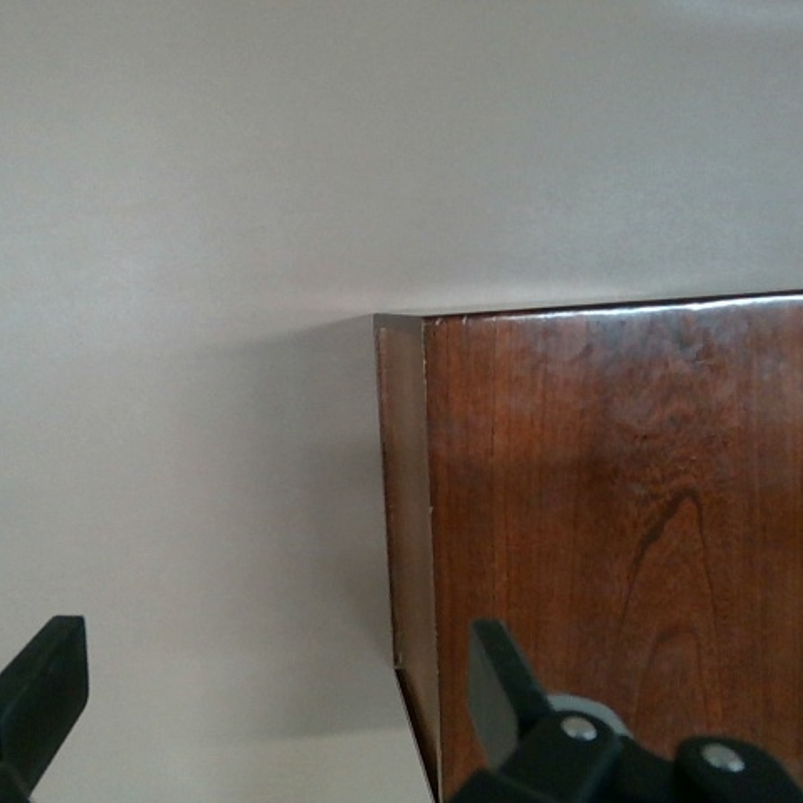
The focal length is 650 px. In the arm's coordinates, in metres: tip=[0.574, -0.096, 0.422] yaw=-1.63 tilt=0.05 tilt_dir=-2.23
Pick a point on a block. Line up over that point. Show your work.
Block: pixel (616, 477)
Spot straight below the gripper: (289, 423)
Offset right in the image ≈ 0.198 m
Offset up in the image ≈ -0.008 m
Image right, in the arm's axes = (cos(yaw), sin(yaw)) = (cos(-1.63), sin(-1.63)) = (-0.059, -0.998)
Image up, in the arm's axes = (-sin(yaw), cos(yaw)) = (0.998, -0.059)
Move = offset right × image right + offset up × image up = 0.198 × (-0.059, -0.998) + (-0.008) × (0.998, -0.059) = (-0.020, -0.197) m
Goal = tip + move = (0.574, -0.096) + (-0.020, -0.197) = (0.554, -0.293) m
Length of the move = √((-0.020)² + (-0.197)²) = 0.198 m
Lined up already (within 0.02 m)? 0.198 ≥ 0.02, so no
